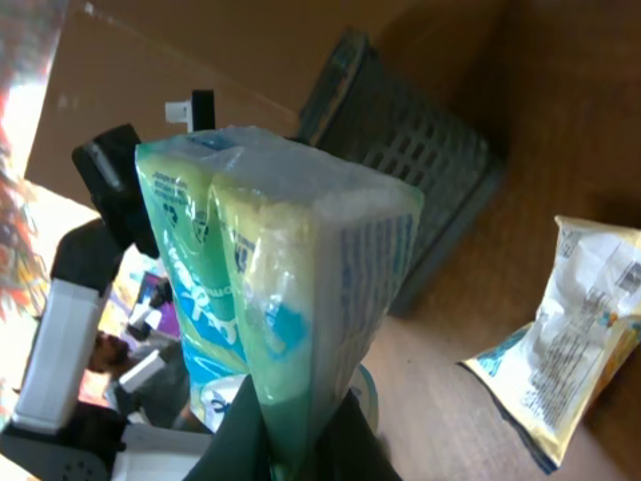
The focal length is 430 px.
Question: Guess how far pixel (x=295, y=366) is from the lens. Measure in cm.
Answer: roughly 6.8 cm

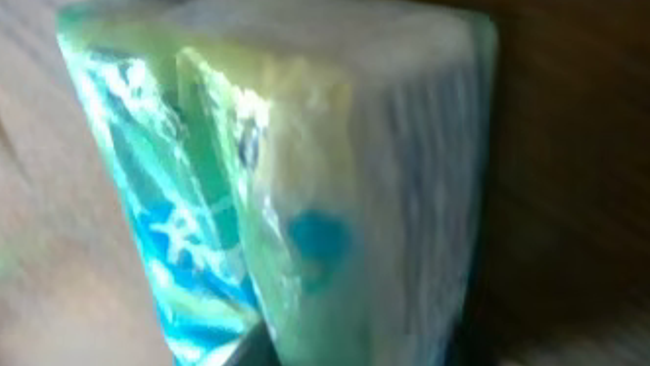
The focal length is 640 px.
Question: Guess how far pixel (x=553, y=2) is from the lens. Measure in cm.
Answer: roughly 6.3 cm

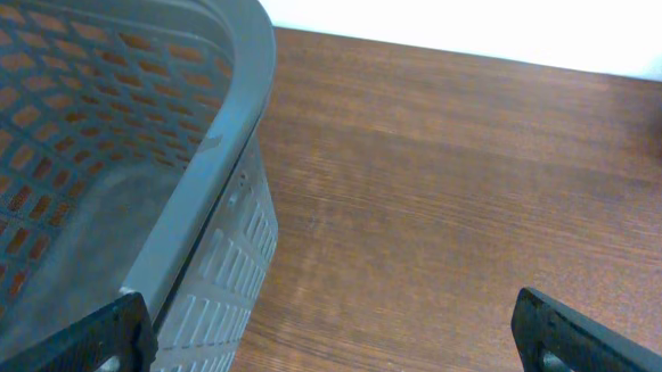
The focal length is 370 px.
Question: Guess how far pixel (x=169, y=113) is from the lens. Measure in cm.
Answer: roughly 31.8 cm

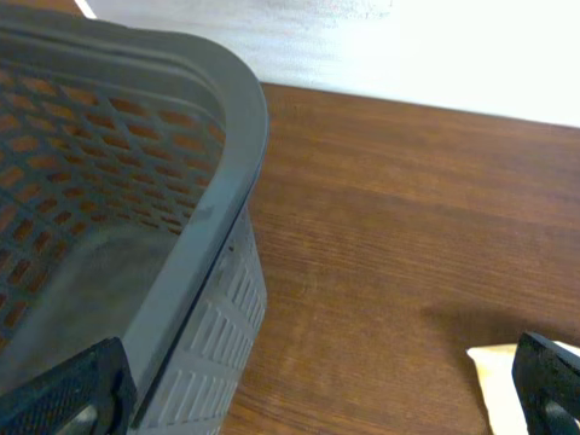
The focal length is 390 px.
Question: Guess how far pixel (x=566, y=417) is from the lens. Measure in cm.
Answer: roughly 7.3 cm

